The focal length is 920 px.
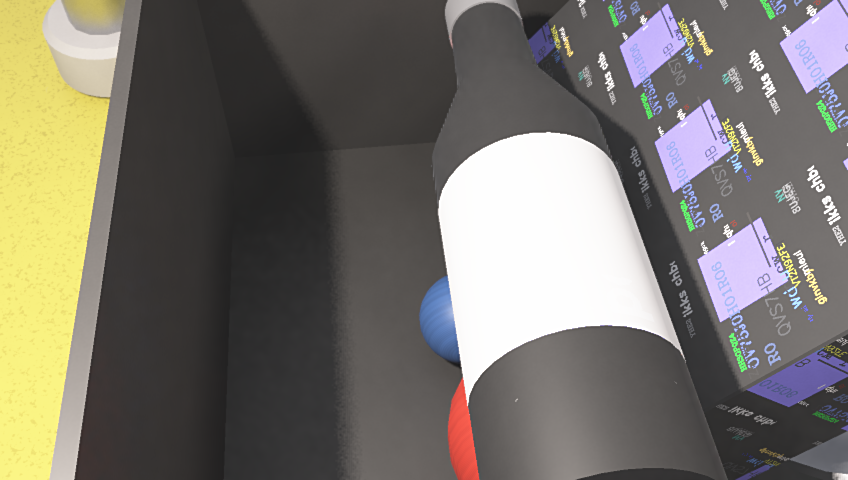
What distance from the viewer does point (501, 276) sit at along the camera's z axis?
24.9cm

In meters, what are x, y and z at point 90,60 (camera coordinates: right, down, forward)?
(-0.178, -0.096, 0.491)

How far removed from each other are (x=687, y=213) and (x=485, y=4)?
0.12 metres

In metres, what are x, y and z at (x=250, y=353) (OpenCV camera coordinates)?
(-0.077, 0.051, 0.410)

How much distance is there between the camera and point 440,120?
1.568 feet

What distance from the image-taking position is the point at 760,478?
0.37m

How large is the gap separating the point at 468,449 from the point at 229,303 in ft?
0.51

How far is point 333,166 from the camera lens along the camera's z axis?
480 mm

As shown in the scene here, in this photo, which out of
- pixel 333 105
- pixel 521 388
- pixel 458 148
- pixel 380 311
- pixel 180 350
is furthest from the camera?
pixel 333 105

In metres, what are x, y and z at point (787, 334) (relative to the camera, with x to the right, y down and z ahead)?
(0.103, 0.027, 0.261)

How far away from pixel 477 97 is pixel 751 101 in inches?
3.51

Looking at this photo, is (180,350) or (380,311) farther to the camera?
(380,311)

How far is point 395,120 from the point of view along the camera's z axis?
475mm

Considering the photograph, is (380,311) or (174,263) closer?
(174,263)

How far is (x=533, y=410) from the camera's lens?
0.22 meters

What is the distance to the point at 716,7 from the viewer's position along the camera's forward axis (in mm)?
327

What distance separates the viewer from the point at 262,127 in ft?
1.54

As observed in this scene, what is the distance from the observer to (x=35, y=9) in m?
0.57

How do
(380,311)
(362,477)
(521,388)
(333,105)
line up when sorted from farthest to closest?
(333,105) → (380,311) → (362,477) → (521,388)

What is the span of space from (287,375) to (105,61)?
21.0 cm

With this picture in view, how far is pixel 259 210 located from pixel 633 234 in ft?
0.80

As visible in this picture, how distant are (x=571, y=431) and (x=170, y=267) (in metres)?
0.16
